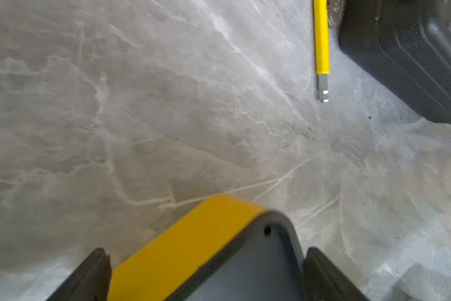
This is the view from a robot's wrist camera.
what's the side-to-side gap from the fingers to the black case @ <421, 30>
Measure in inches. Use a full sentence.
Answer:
Centering the tool tip on the black case @ <421, 30> calls for a sideways translation of 5.4in to the right.
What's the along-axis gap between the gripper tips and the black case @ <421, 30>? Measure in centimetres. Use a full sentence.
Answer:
The along-axis distance from the fingertips to the black case @ <421, 30> works out to 10.7cm.
